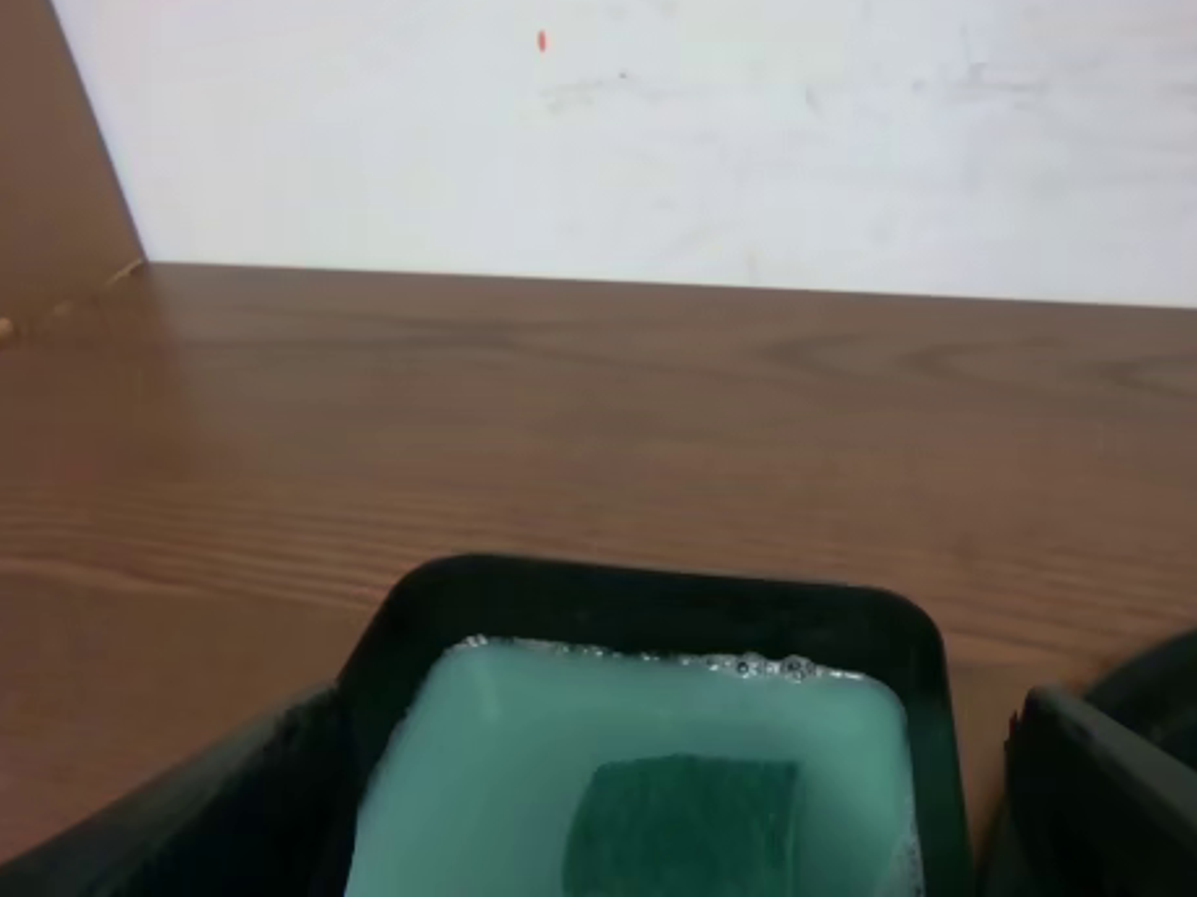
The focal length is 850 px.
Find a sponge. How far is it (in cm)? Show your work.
Location: (684, 827)
Opposite edges: (572, 826), (794, 826)
Size in pixels = 794 − 572 = 222 px
Real size ≈ 6.1 cm
Depth = focal length × real size / size in pixels = 850 × 6.1 / 222 = 23.4 cm
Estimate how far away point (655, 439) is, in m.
0.448
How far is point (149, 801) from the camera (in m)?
0.065
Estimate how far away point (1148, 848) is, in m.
0.069
